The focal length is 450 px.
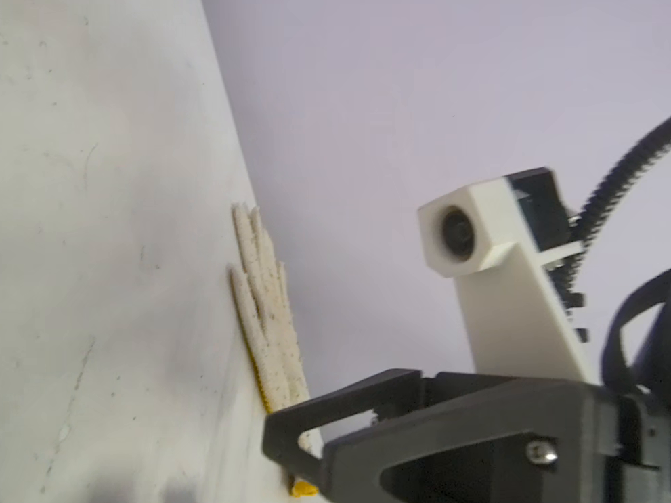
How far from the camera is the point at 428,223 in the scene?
208 millimetres

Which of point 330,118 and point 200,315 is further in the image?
point 330,118

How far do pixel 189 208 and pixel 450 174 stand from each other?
347 millimetres

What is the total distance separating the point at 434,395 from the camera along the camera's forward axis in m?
0.205

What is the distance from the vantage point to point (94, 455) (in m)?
0.136

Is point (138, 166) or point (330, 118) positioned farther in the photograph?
point (330, 118)

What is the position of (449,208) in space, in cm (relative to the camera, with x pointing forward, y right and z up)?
(20.1, 4.4, 1.5)

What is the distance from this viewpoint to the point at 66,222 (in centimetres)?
15.4

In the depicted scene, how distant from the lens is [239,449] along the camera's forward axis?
0.261 m

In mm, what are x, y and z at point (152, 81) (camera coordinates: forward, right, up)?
(276, -114, 98)

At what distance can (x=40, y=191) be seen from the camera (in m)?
0.144

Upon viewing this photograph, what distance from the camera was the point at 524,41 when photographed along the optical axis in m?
0.534

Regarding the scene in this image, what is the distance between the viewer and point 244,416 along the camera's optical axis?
28.2 cm

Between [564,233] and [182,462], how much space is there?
182 millimetres

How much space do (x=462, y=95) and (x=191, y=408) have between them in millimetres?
446

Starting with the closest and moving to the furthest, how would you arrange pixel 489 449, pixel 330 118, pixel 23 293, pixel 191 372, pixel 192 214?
pixel 23 293 → pixel 489 449 → pixel 191 372 → pixel 192 214 → pixel 330 118

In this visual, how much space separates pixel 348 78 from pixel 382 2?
0.078 m

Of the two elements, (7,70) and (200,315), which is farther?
(200,315)

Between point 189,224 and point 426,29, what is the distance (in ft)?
1.235

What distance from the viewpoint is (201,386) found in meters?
0.231

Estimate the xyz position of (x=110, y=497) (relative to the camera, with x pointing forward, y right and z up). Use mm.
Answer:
(138, -76, -78)

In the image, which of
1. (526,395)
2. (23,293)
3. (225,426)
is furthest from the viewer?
(225,426)

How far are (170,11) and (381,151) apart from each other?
10.79 inches
